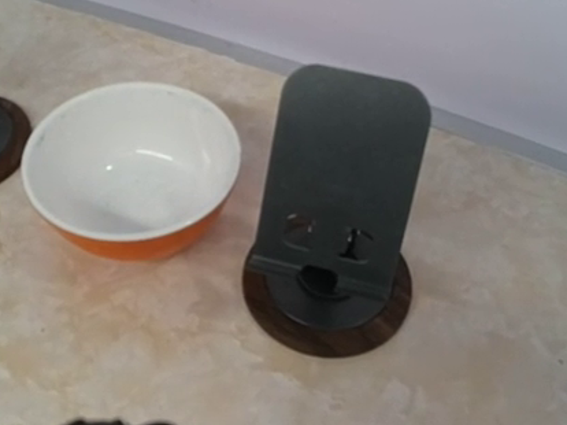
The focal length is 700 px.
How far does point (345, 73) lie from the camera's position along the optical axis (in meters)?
0.30

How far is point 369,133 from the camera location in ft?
1.01

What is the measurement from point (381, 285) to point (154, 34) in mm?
304

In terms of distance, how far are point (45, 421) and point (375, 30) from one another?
0.34 m

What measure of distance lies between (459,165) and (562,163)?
0.08 m

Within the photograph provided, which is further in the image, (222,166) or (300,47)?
(300,47)

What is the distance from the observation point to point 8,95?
1.559 feet

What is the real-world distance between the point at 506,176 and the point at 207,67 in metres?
0.23

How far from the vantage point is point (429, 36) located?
477 millimetres

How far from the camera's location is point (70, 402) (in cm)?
33.2

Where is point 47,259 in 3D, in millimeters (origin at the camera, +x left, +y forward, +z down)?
(135, 387, 27)

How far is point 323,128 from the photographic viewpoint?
0.31 meters

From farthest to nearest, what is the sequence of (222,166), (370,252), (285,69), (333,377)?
1. (285,69)
2. (222,166)
3. (333,377)
4. (370,252)

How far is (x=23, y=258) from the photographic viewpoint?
0.39 m

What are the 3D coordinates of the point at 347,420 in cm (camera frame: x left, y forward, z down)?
(-3.2, 33.6, 10.2)

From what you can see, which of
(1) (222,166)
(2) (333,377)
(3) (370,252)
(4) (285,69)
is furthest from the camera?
(4) (285,69)

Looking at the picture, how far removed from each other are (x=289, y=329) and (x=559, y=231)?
18.8cm

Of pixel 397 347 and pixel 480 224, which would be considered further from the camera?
pixel 480 224

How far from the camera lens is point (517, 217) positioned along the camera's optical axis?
430 millimetres

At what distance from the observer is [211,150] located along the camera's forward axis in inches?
15.56

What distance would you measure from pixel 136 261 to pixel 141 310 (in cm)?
2.8

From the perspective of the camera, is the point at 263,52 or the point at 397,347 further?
the point at 263,52

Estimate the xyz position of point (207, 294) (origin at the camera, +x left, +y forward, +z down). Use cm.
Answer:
(4.2, 37.9, 4.5)
